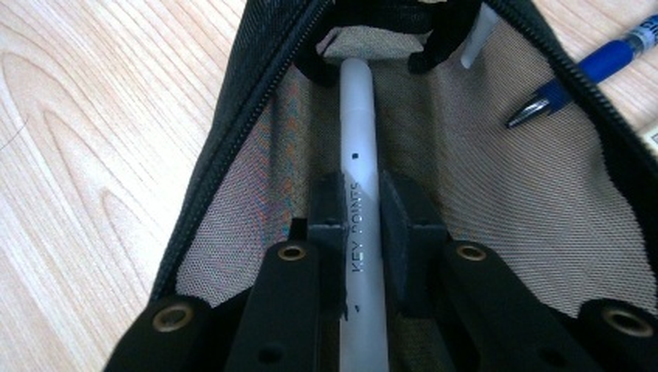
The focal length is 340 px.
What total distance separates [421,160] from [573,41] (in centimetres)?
8.4

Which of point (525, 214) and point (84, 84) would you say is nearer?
point (525, 214)

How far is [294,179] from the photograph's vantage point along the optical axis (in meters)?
0.138

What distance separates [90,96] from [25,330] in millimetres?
101

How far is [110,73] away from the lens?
6.05 inches

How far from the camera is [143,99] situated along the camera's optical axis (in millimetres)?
150

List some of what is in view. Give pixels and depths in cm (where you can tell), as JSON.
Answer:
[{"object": "white pen", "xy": [359, 117], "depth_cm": 11.3}, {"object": "blue pen", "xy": [590, 70]}, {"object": "open black zip pouch", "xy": [495, 202], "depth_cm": 13.1}]

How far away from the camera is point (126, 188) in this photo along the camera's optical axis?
142 mm

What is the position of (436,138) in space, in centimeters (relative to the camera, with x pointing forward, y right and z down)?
(13.8, 4.4, -1.9)

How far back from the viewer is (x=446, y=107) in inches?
5.51

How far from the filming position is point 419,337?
0.377 feet

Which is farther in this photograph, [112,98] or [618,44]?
[112,98]

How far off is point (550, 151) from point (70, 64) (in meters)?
0.214

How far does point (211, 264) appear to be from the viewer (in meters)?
0.119

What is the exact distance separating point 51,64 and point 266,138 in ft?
0.362

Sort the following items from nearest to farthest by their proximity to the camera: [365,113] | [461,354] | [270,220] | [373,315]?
1. [461,354]
2. [373,315]
3. [365,113]
4. [270,220]

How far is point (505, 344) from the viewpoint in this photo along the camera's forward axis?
4.8 centimetres

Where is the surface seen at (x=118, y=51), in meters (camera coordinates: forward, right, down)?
(0.156, -0.098, -0.062)
